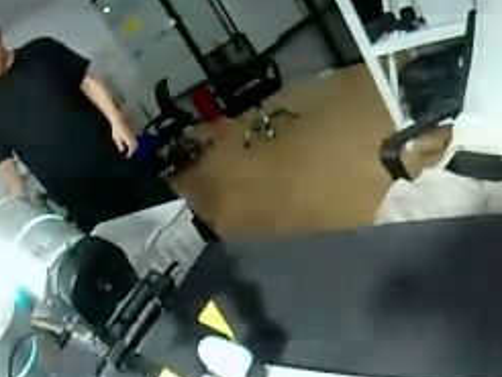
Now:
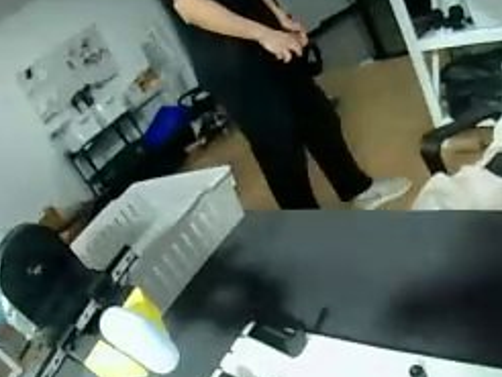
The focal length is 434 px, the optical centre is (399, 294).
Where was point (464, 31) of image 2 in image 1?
[417, 32]
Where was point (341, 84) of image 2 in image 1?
[302, 98]
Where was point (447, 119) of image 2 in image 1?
[409, 121]
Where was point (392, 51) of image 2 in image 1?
[350, 59]
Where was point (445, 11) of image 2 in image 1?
[397, 13]
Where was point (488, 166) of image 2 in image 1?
[449, 166]
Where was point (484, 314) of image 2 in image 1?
[440, 329]
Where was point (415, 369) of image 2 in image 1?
out of view
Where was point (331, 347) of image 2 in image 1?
out of view
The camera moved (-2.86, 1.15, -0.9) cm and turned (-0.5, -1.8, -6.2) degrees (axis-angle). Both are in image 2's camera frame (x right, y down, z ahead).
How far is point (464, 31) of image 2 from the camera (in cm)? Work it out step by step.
Match in image 1: (417, 32)
Lens distortion: too large to triangulate
Estimated depth ~ 154.5 cm
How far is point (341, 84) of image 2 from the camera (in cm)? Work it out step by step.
Match in image 1: (302, 98)
Lens distortion: too large to triangulate
Estimated depth ~ 338.3 cm
